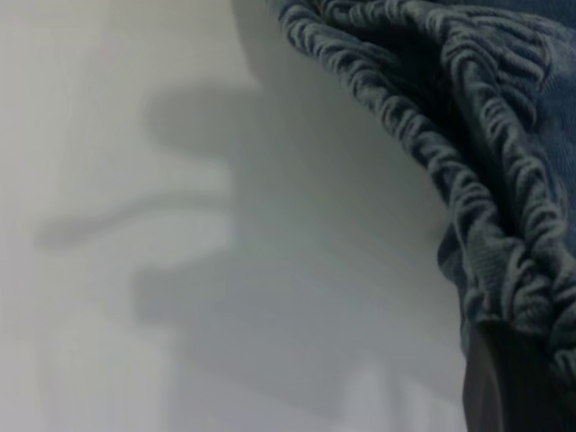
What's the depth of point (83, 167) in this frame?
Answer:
Maybe 9.2 in.
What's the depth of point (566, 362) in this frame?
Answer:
Maybe 4.1 in.
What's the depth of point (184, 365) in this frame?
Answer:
Maybe 9.3 in.
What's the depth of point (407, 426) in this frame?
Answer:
Maybe 9.6 in.
